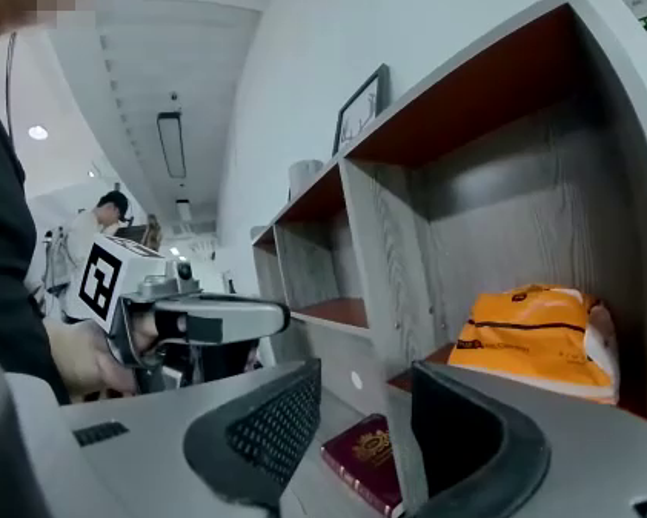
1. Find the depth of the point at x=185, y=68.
58.9in
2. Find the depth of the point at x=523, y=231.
7.7in
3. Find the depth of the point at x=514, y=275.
8.3in
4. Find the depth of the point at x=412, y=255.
11.4in
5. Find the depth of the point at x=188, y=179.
131.6in
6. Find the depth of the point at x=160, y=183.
127.3in
